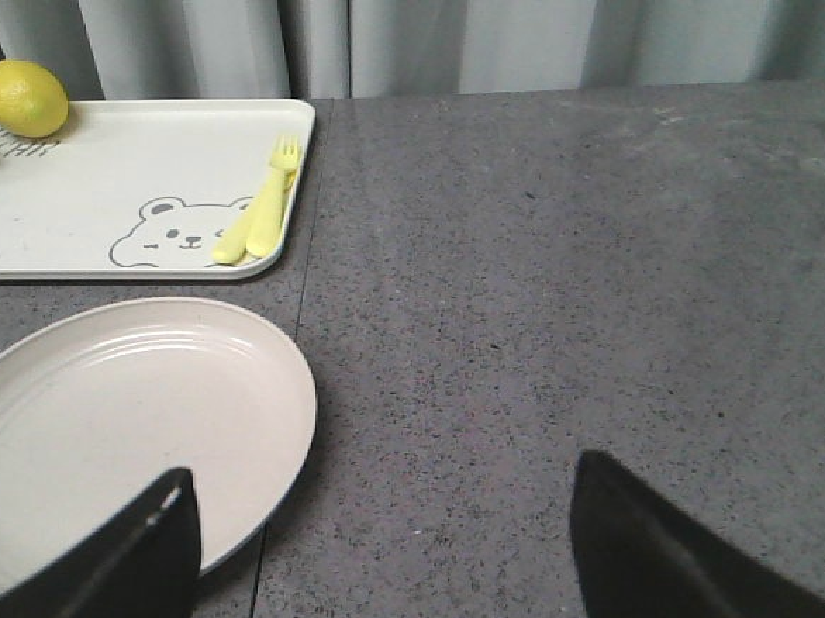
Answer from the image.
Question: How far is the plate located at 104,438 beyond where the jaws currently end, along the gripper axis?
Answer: 23.1 cm

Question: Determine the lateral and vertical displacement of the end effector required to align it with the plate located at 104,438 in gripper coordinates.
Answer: 15.3 cm left, then 12.0 cm down

